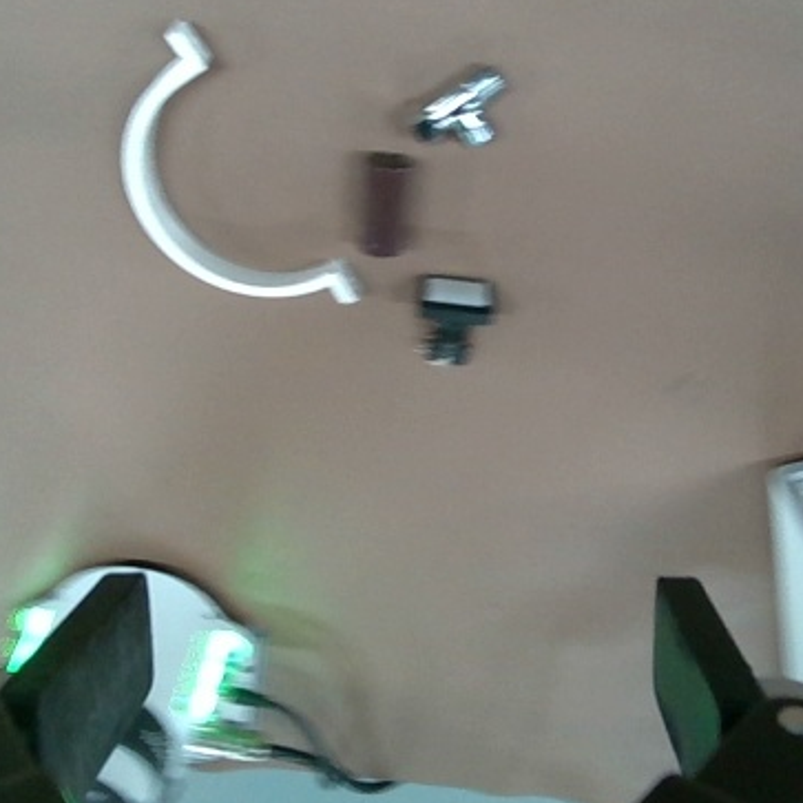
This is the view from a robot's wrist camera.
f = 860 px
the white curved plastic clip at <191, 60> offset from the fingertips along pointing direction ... 348 millimetres
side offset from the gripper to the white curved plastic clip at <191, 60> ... Left by 144 millimetres
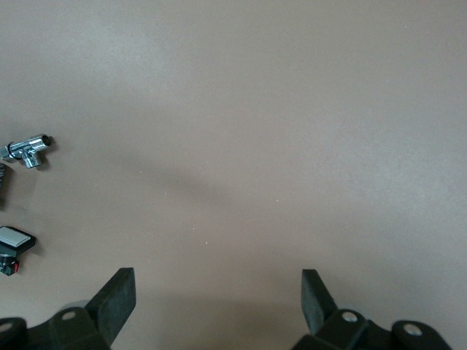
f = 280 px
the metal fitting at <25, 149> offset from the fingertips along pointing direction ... 198 millimetres
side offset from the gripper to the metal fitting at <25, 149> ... Left by 257 millimetres
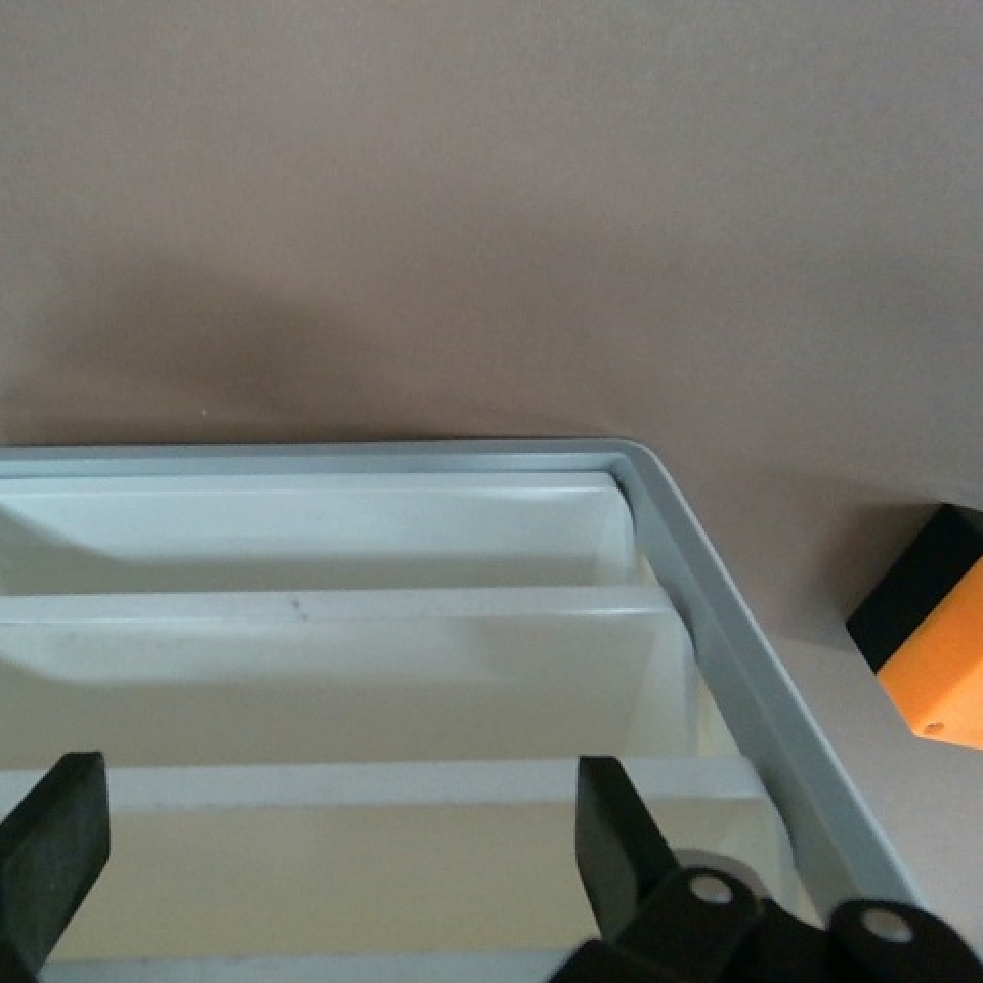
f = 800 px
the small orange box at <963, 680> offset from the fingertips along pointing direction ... 146 millimetres
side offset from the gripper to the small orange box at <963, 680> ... Right by 236 millimetres
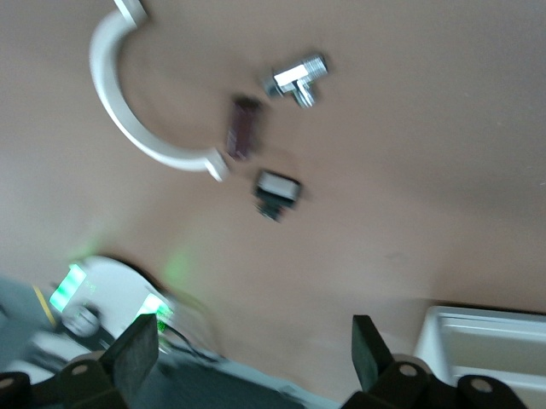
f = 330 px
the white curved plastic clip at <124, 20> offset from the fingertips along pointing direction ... 149 millimetres
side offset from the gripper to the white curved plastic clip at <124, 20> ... Left by 126 millimetres
